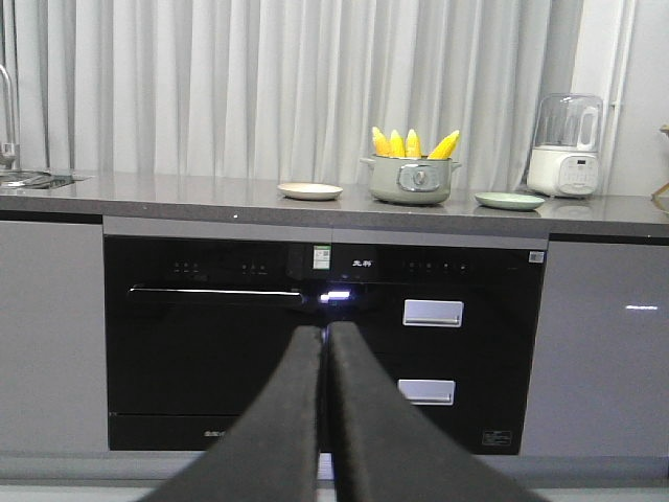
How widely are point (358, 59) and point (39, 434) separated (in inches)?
60.68

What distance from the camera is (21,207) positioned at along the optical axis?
1.288 m

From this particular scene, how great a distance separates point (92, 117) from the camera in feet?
6.168

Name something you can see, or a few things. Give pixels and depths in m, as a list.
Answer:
- cream plate (309, 191): 1.562 m
- green plate (509, 201): 1.483 m
- grey-green pot (409, 181): 1.422 m

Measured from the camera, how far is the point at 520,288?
4.671 feet

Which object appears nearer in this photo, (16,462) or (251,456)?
(251,456)

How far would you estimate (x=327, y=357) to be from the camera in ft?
0.341

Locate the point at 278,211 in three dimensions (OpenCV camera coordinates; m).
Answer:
(-0.111, -0.044, 1.332)

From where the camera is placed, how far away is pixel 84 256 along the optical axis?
4.317ft

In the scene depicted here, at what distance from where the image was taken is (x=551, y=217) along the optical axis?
1.404 metres

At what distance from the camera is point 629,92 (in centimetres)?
194.3

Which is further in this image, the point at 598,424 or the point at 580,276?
the point at 598,424

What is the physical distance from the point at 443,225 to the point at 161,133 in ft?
3.625

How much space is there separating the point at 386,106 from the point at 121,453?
141.8 centimetres

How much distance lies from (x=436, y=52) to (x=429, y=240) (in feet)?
2.742

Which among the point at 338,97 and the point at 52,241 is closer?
the point at 52,241

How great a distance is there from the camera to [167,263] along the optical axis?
134.1 centimetres

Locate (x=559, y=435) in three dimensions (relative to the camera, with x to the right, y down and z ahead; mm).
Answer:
(696, 605, 1529)
